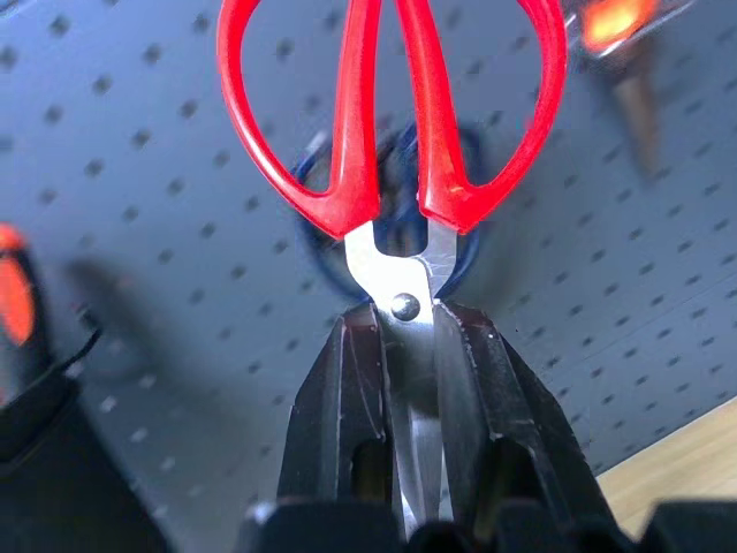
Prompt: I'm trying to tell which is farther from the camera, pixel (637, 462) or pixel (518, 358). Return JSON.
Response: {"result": "pixel (637, 462)"}

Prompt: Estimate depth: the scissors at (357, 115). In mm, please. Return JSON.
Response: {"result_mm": 92}

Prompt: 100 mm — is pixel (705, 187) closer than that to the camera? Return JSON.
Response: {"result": false}

